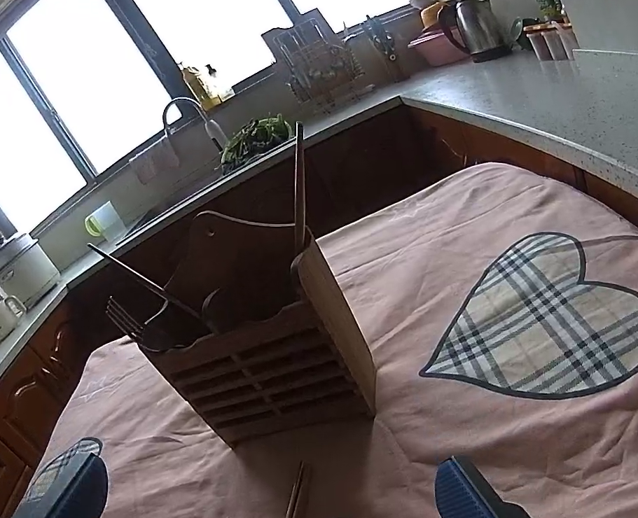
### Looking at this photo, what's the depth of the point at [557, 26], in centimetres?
80.0 centimetres

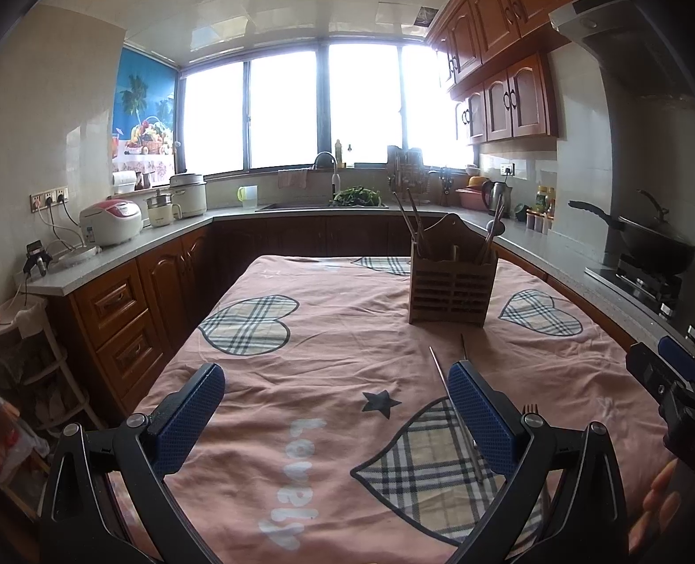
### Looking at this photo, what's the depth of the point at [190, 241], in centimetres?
129.3 centimetres

